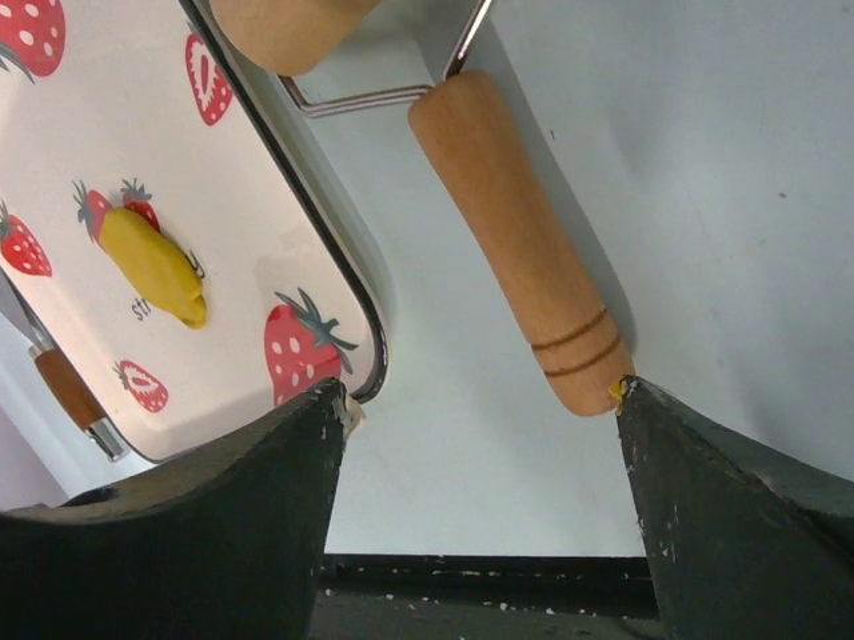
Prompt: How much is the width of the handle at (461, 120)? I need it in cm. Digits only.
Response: 2.5

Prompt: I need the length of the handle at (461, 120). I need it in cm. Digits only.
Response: 11.3

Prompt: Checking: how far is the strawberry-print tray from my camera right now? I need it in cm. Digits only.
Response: 30.2

